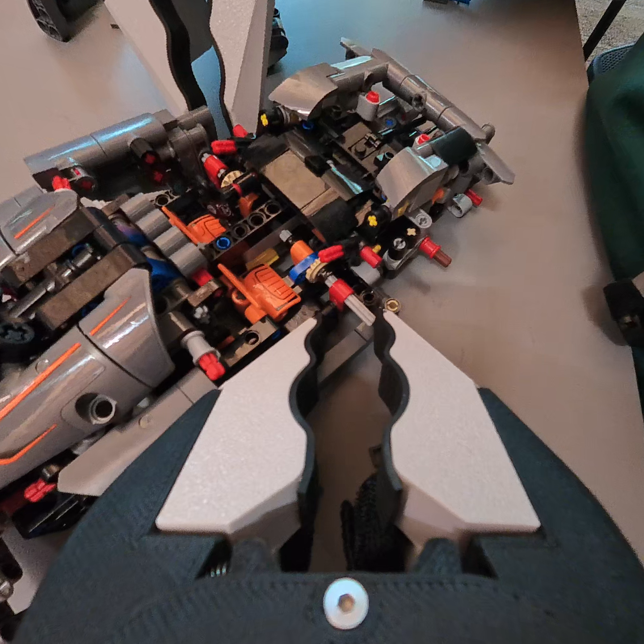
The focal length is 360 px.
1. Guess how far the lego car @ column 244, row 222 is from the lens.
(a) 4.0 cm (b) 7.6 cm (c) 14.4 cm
c
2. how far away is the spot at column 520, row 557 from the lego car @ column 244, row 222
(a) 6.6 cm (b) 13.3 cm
b
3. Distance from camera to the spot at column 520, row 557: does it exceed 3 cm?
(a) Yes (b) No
a
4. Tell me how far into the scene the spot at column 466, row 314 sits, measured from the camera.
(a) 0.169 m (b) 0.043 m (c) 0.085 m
a
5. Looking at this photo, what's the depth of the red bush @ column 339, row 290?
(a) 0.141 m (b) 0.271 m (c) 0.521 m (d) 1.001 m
a
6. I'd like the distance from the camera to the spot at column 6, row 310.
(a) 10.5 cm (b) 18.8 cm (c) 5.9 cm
a
